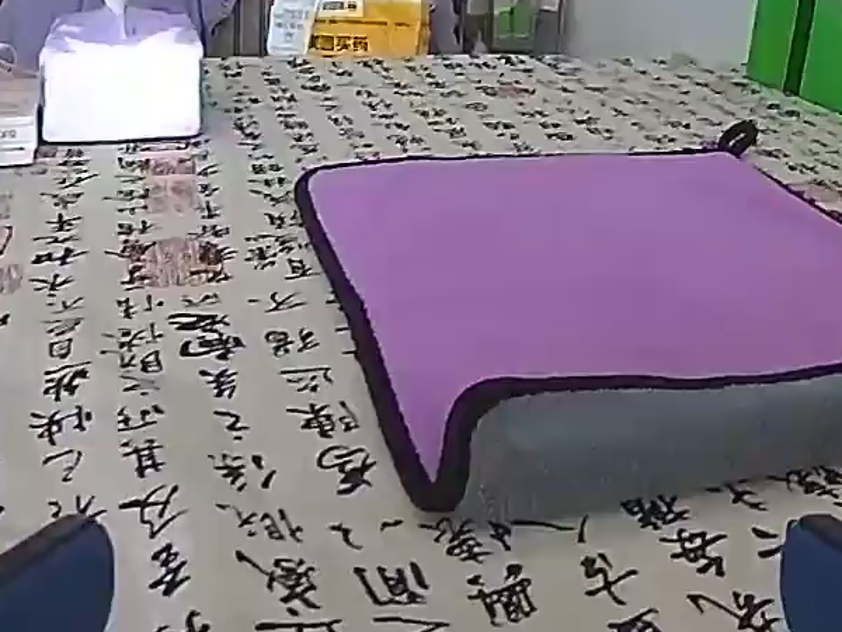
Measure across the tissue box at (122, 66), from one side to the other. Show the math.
True size ≈ 7.5 cm
Opposite edges: (122, 21), (122, 141)
Size in pixels = 141 − 21 = 120 px
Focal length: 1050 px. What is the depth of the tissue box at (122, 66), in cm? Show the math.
Distance = focal length × true size / size in pixels = 1050 × 7.5 / 120 = 65.6 cm
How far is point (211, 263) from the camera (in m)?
0.471
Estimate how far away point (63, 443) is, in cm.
32.7
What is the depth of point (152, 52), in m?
0.622
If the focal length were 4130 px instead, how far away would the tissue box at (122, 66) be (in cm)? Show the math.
Distance = focal length × true size / size in pixels = 4130 × 7.5 / 120 = 258.1 cm
